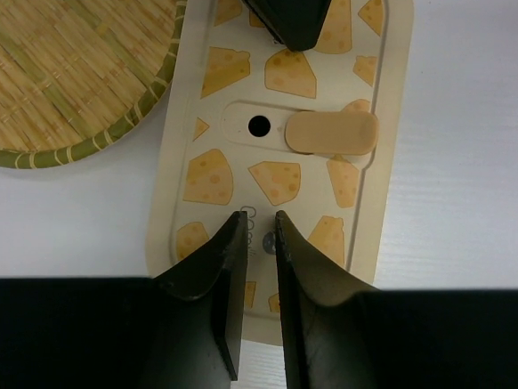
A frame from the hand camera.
Please say if the woven bamboo plate at (66, 51) is on the left or right of the tool.

Left

What's the remaining forward stroke to the woven bamboo plate at (66, 51)?

102 millimetres

